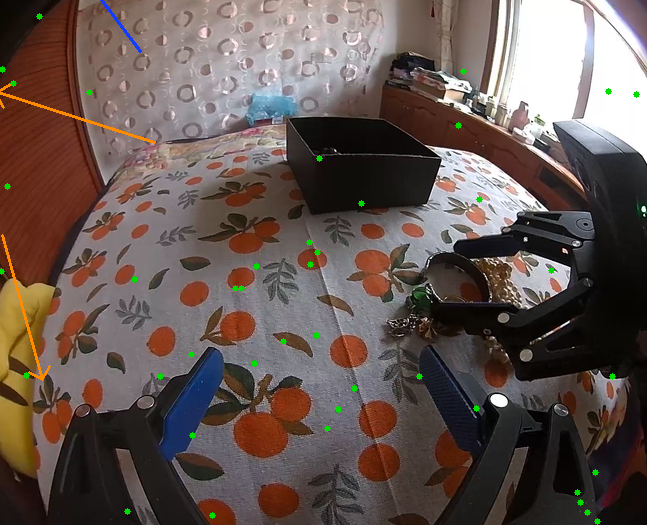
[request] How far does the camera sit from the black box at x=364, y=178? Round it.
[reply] 21cm
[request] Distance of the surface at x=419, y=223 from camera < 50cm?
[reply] yes
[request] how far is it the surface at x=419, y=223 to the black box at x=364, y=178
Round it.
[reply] 7cm
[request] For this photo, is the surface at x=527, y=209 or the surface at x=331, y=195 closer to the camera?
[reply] the surface at x=331, y=195
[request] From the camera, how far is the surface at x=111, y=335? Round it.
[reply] 12cm
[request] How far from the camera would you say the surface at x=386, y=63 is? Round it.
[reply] 165cm
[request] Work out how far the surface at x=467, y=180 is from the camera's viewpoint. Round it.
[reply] 32cm
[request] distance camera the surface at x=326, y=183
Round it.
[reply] 20cm
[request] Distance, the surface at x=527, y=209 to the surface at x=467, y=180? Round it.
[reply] 11cm
